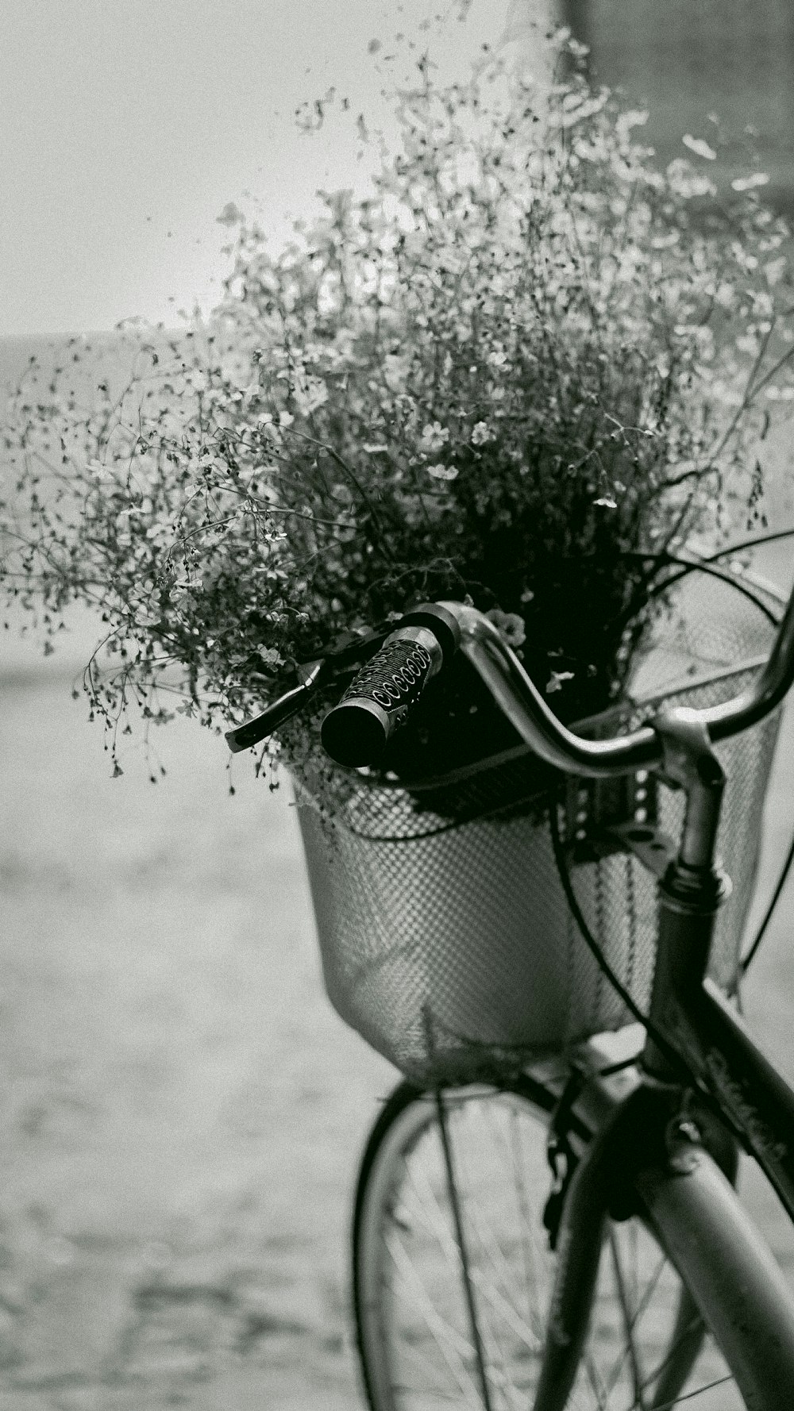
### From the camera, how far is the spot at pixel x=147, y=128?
From the viewpoint of this photo, the spot at pixel x=147, y=128 is 125.3 centimetres away.

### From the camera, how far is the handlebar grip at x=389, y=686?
From the viewpoint of this photo, the handlebar grip at x=389, y=686 is 93.8 centimetres away.

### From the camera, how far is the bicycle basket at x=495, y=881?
From the viewpoint of this photo, the bicycle basket at x=495, y=881 is 117.1 centimetres away.

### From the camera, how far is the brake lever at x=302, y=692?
From the viewpoint of this photo, the brake lever at x=302, y=692 is 99.4 centimetres away.

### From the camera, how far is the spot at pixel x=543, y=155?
From the viewpoint of this photo, the spot at pixel x=543, y=155 is 115.5 centimetres away.

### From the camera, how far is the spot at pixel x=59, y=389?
From the viewpoint of this photo, the spot at pixel x=59, y=389 is 114.1 centimetres away.

